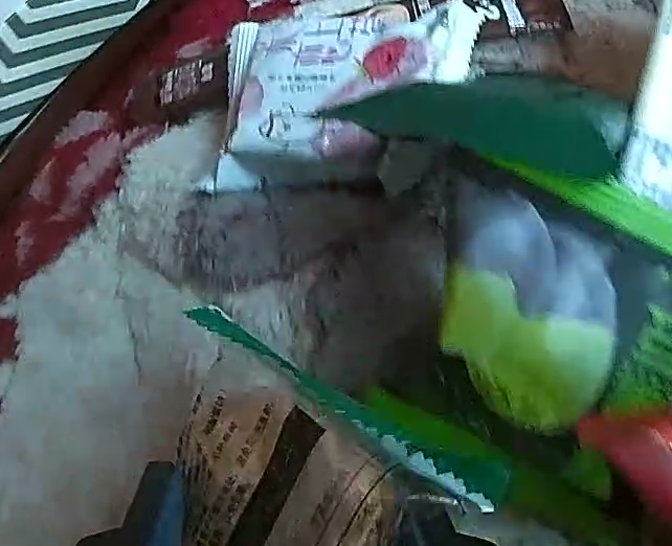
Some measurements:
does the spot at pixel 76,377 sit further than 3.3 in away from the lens Yes
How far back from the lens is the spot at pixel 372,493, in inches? About 3.6 in
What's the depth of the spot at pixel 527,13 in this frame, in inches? About 7.2 in
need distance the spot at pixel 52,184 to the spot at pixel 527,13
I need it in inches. About 6.8 in
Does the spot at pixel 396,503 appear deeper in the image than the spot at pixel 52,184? No
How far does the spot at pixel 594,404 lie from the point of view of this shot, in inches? About 3.6 in
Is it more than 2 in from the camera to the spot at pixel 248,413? Yes
